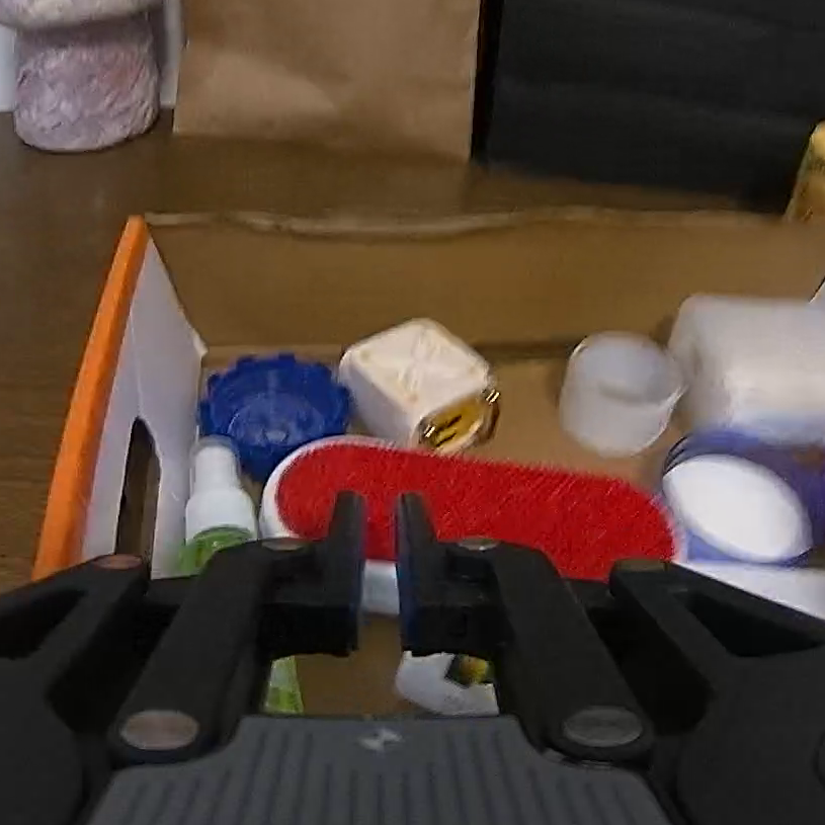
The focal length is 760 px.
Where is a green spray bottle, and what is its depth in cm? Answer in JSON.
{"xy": [217, 509], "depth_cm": 21.6}
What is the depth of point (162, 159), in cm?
47.0
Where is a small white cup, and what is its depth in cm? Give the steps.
Position in the image: (622, 393)
Opposite edges: (563, 369), (671, 419)
Size in pixels = √((671 - 563)² + (419 - 369)²) = 119 px
Real size ≈ 4.6 cm
Depth = focal length · real size / size in pixels = 760 · 4.6 / 119 = 29.4 cm
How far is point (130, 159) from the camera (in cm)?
46.6
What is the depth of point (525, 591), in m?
0.09
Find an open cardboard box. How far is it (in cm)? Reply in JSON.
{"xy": [105, 357], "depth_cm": 20.0}
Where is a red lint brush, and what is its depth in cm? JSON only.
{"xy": [490, 509], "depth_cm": 21.8}
